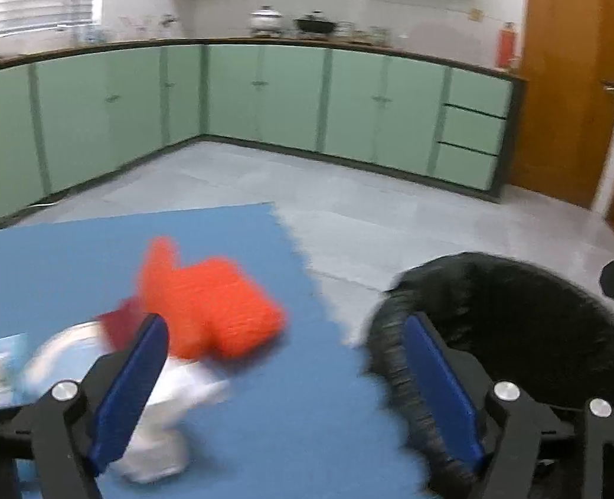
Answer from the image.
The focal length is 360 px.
[INFO] viewer distance to point column 66, row 36: 1.49 m
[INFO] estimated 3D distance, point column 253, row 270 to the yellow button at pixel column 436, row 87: not visible
[INFO] black-lined bin visible: yes
[INFO] point column 232, row 47 observed depth: 2.14 m
